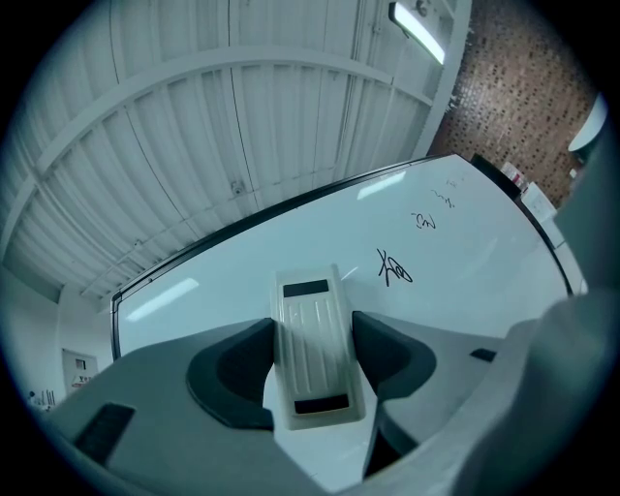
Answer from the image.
Operator: Estimate the camera's range to the eraser at (312, 349). Give it in cm. Digits only.
Robot: 7.8
Operator: The point at (198, 233) closer than the point at (250, 266)? Write 1 for yes and 0 for no.
Robot: 0
Operator: How far is the point at (284, 123) from where the picture was taken (cm)? Digits only.
Robot: 104.2
Operator: What's the depth to the point at (364, 157) (cm)? Digits only.
Robot: 190.4
Operator: Which one is deeper in the image, the point at (290, 338) or the point at (318, 241)?
Robot: point at (318, 241)
Operator: Tell me how far into the scene the point at (406, 193) sits, measured from the camera. Give it in cm. Digits only.
Robot: 22.4
Operator: dist the point at (406, 193) to the eraser at (312, 349) (cm)? Digits only.
Robot: 27.2
